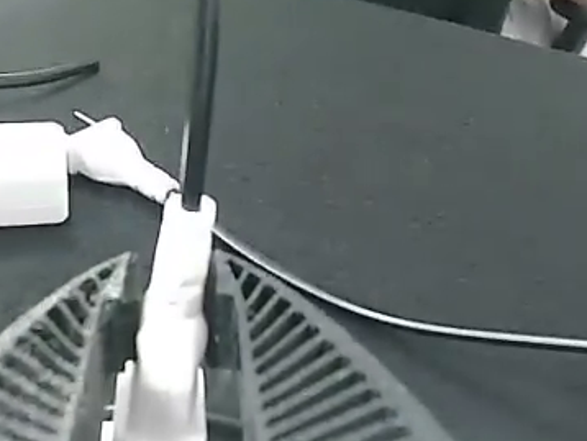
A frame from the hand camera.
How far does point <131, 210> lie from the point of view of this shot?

I'd estimate 22.1 cm.

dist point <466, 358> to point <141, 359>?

About 10.6 cm, straight-line.

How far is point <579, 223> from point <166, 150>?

Around 13.8 cm.

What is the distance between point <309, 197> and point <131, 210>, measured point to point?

Approximately 5.7 cm.

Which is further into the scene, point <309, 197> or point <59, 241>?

Point <309, 197>, it's more distant.

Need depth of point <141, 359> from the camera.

That's 12.3 cm.

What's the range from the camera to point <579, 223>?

25.1 cm.

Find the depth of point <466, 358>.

I'd estimate 20.1 cm.

